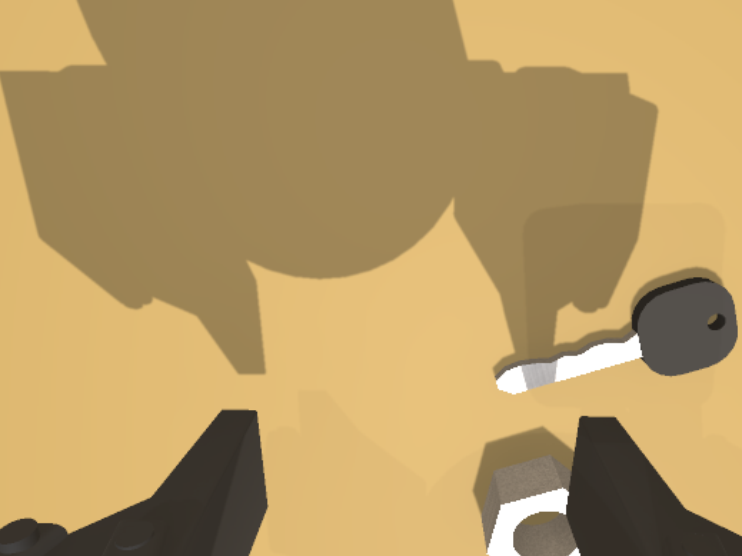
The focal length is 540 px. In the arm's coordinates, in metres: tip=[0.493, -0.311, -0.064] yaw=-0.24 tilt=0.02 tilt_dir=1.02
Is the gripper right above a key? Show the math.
Key: pixel (652, 338)
Where the gripper would land: (416, 395)
Error right in the picture ≈ 0.052 m
Error up in the picture ≈ 0.017 m
Picture right, in the arm's axes = (cos(yaw), sin(yaw)) = (cos(-0.24), sin(-0.24)) = (0.971, -0.238)
Picture up, in the arm's axes = (-sin(yaw), cos(yaw)) = (0.238, 0.971)
Move = error right × picture right + error up × picture up = 0.052 × (0.971, -0.238) + 0.017 × (0.238, 0.971) = (0.055, 0.004) m
New position = tip + move = (0.493, -0.311) + (0.055, 0.004) = (0.548, -0.307) m
Distance to move = √(0.055² + 0.004²) = 0.055 m
Lined up (within 0.02 m)? 0.055 ≥ 0.02, so no
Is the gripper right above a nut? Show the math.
Nut: pixel (531, 542)
Where the gripper would land: (416, 395)
Error right in the picture ≈ 0.030 m
Error up in the picture ≈ -0.039 m
Picture right, in the arm's axes = (cos(yaw), sin(yaw)) = (cos(-0.24), sin(-0.24)) = (0.971, -0.238)
Picture up, in the arm's axes = (-sin(yaw), cos(yaw)) = (0.238, 0.971)
Move = error right × picture right + error up × picture up = 0.030 × (0.971, -0.238) + (-0.039) × (0.238, 0.971) = (0.020, -0.045) m
New position = tip + move = (0.493, -0.311) + (0.020, -0.045) = (0.513, -0.356) m
Distance to move = √(0.020² + (-0.045)²) = 0.049 m
Lined up (within 0.02 m)? 0.049 ≥ 0.02, so no
